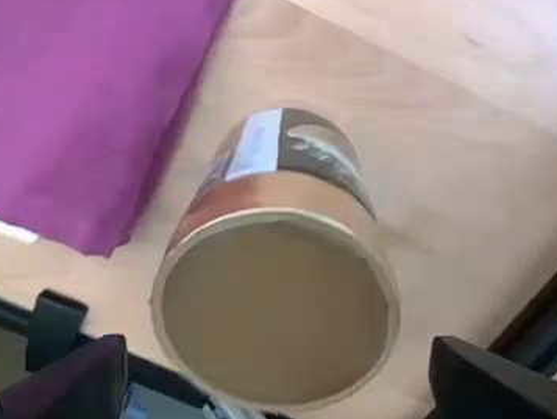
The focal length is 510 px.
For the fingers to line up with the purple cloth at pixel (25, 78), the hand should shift 8.2 cm left.
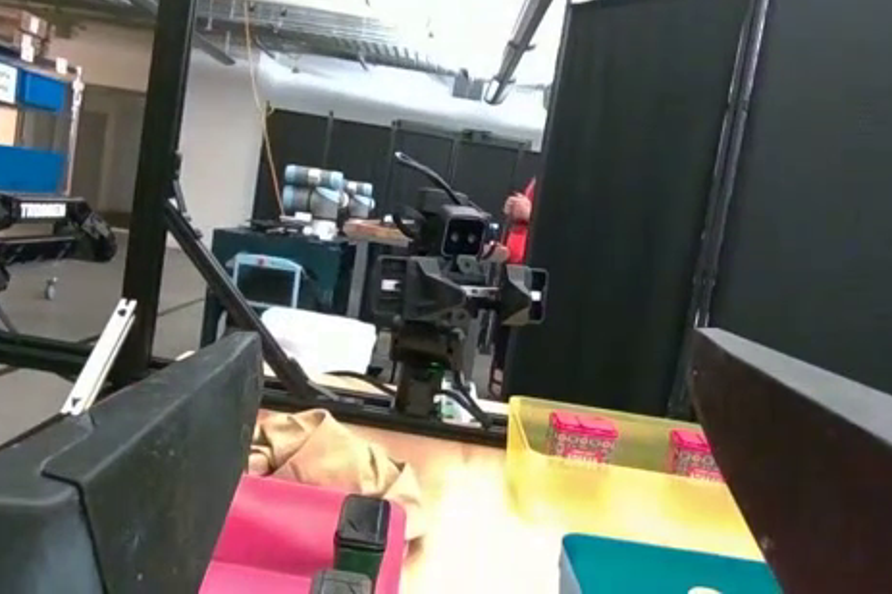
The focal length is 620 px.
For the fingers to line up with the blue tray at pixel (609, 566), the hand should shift 12.7 cm right.
